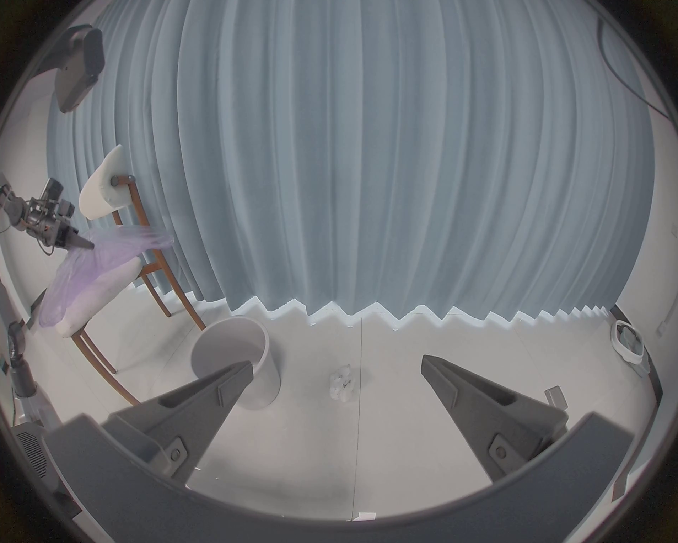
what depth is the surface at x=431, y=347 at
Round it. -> approx. 61 centimeters
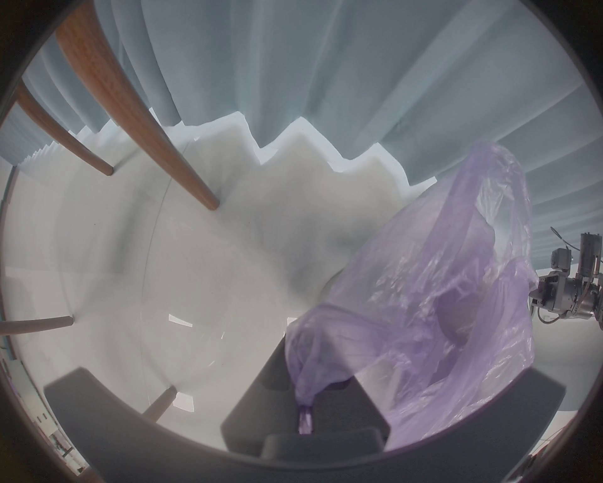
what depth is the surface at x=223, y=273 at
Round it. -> approx. 29 centimeters
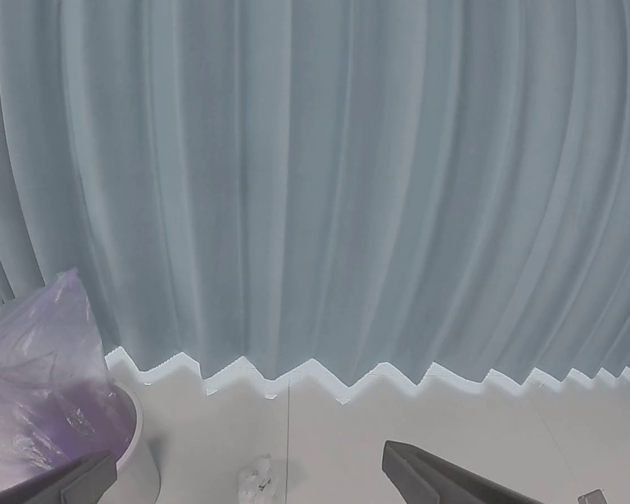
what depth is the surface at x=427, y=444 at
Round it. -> approx. 56 centimeters
